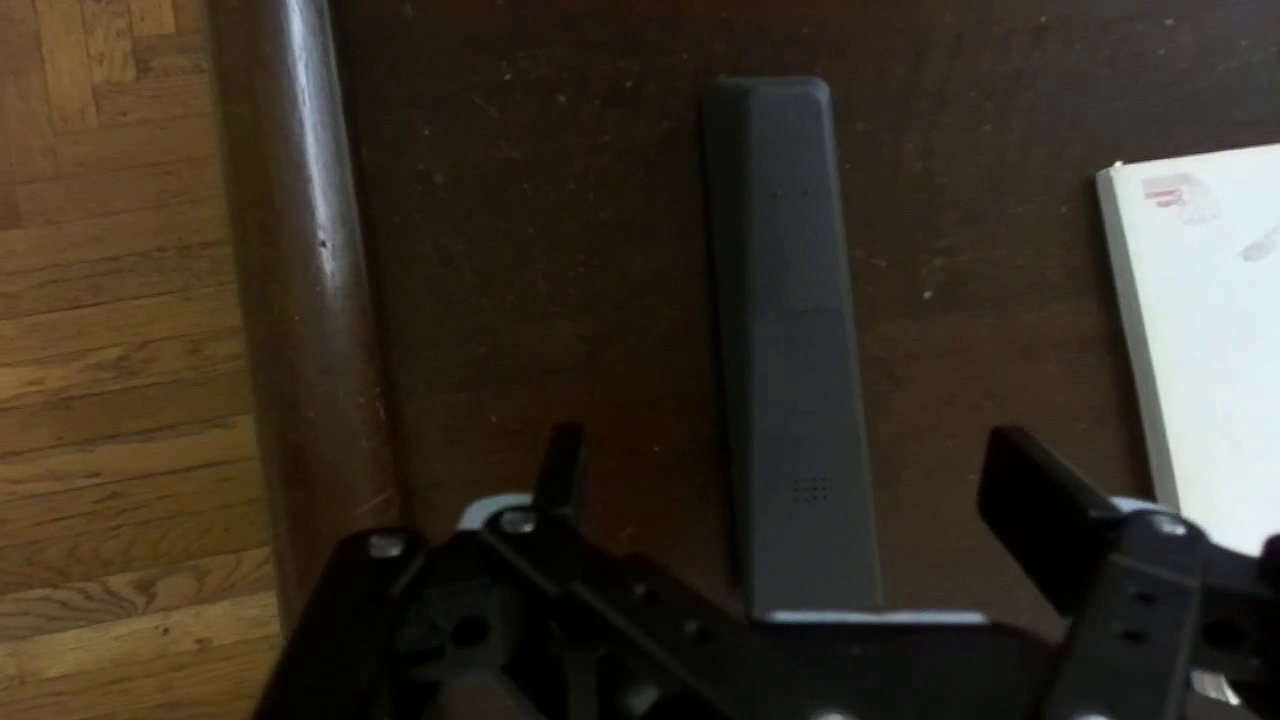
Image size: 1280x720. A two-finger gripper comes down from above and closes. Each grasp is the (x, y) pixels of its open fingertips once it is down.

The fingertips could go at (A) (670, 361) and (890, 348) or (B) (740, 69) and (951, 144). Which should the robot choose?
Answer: A

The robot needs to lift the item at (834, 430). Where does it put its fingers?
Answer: [[687, 340], [870, 327]]

